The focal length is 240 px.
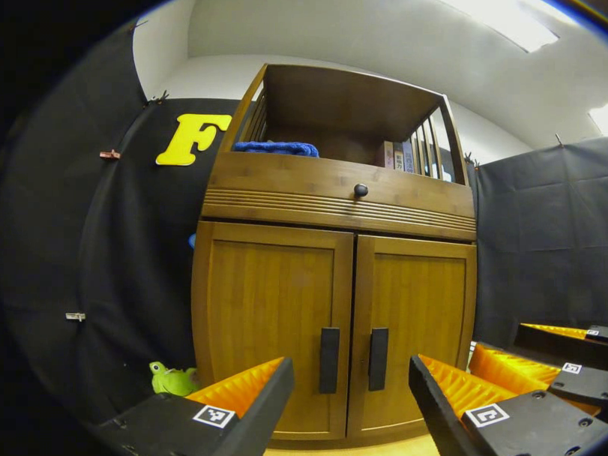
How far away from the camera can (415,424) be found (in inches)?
12.88

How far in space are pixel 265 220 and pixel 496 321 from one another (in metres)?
1.28

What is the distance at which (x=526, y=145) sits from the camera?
1.87m

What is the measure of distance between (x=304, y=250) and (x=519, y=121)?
3.02m

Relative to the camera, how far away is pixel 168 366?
2.279ft

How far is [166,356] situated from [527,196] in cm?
192.5

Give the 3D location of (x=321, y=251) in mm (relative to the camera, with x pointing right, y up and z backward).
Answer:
(31, -47, -417)

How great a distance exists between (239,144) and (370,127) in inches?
23.04

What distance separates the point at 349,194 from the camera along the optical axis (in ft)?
1.49

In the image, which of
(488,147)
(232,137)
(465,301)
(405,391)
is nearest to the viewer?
(405,391)

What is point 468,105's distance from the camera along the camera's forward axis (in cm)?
178.7

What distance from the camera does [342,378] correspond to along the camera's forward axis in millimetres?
354

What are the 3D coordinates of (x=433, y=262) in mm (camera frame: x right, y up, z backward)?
(259, -78, -426)

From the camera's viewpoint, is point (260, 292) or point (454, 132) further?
point (454, 132)

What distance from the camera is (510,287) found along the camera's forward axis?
0.85 m

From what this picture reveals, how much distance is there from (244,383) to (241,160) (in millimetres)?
452

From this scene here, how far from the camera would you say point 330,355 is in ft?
1.11

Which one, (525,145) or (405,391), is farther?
(525,145)

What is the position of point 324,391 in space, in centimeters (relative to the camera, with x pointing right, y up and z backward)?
(2.1, -31.9, -32.6)

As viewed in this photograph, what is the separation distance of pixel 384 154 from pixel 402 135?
0.22m

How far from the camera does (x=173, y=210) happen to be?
2.842 feet

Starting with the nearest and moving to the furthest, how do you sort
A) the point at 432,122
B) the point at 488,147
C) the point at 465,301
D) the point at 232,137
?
the point at 465,301 < the point at 232,137 < the point at 432,122 < the point at 488,147

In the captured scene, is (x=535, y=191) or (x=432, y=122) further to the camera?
(x=535, y=191)
